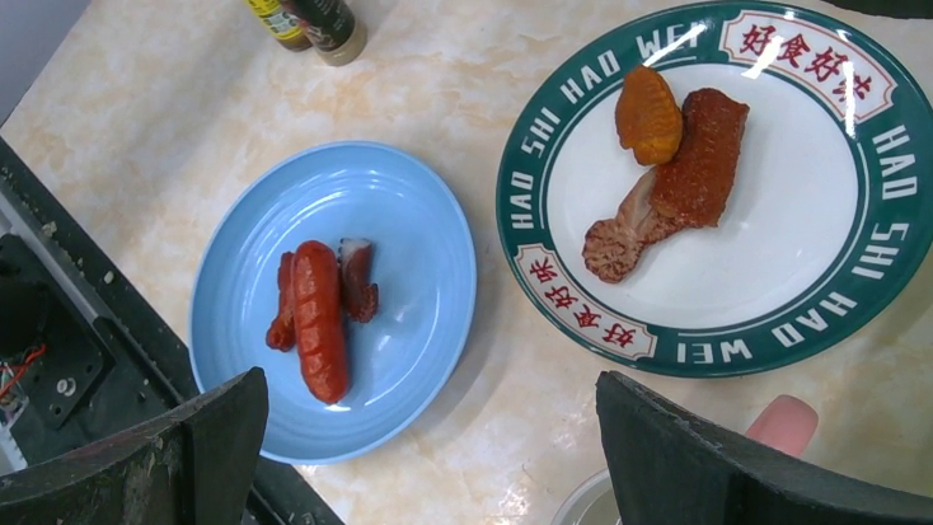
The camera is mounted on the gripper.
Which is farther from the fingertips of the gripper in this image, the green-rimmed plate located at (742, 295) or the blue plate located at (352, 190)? blue plate
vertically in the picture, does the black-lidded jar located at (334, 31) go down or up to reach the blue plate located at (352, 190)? down
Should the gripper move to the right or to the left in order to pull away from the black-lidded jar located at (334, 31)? right
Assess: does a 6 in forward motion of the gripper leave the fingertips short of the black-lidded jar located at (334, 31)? Yep.
